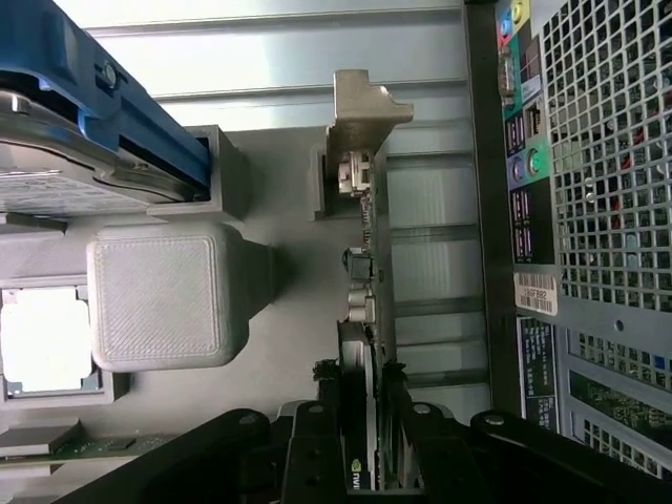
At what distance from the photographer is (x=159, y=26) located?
8.82 inches

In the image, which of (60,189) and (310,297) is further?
(310,297)

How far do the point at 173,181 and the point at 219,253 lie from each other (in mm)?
87

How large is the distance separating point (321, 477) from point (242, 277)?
0.04m

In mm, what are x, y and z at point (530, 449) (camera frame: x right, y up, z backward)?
(42, -42, -89)

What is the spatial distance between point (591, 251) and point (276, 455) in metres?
0.13

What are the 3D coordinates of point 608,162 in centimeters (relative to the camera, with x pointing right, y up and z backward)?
(9.1, 3.2, -13.6)

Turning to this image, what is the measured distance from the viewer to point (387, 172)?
226mm

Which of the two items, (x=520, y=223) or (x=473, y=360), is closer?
(x=520, y=223)

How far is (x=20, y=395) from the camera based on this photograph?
206 mm

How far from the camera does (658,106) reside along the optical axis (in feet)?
0.38

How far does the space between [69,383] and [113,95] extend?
0.547 feet

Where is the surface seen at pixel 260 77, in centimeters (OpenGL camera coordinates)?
(-4.0, 9.8, -22.4)

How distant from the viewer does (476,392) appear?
227 millimetres

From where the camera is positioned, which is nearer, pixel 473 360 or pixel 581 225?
pixel 581 225

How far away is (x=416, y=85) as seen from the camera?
225 mm

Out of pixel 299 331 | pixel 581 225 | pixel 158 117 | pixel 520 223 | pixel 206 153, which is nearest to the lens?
pixel 158 117

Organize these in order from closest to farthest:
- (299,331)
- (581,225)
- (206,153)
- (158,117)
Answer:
(158,117) → (581,225) → (206,153) → (299,331)

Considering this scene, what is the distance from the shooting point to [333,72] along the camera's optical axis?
225mm

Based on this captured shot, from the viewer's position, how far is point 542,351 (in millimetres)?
209

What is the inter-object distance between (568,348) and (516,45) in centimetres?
14.6

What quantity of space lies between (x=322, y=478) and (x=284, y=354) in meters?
0.15

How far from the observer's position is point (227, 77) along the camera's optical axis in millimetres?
224
